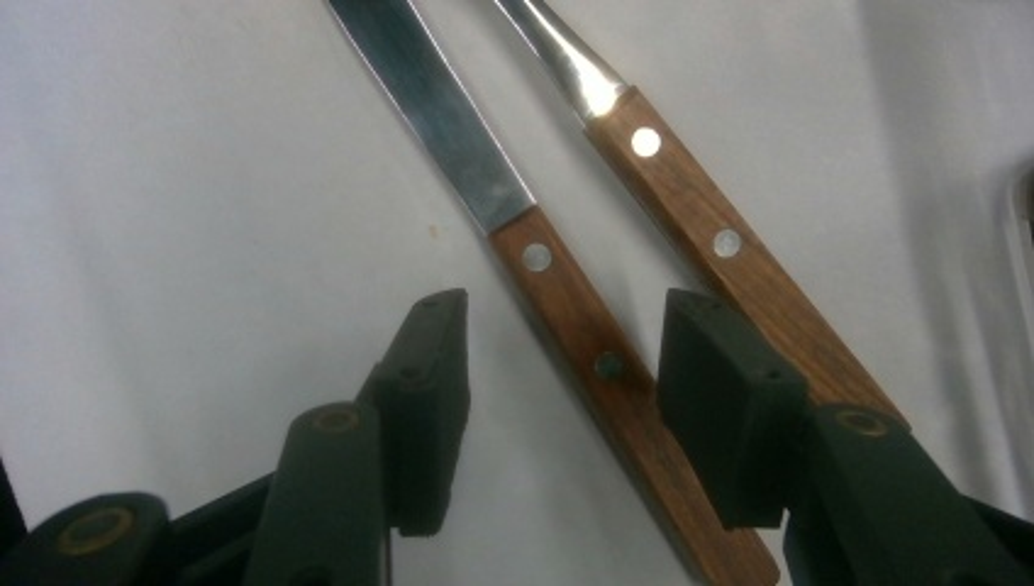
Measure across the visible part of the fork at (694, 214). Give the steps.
Physical size ~ 1.3 cm
Edge pixels: (671, 234), (720, 194)
Apparent size = sqrt((720 - 671)**2 + (234 - 194)**2) = 63 px
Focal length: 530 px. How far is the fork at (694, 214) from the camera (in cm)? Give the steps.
Distance = focal length * physical size / apparent size = 530 * 1.3 / 63 = 10.9 cm
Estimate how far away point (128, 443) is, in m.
0.121
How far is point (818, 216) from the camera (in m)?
0.125
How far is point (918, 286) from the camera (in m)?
0.127
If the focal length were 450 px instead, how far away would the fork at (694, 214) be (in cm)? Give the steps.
Distance = focal length * physical size / apparent size = 450 * 1.3 / 63 = 9.3 cm
